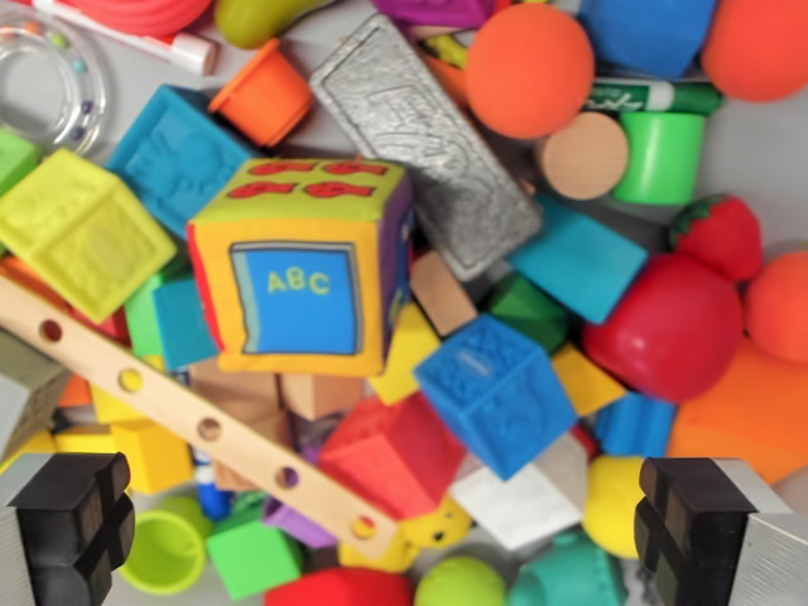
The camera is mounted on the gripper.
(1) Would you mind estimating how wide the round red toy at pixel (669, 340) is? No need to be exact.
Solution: ~7 centimetres
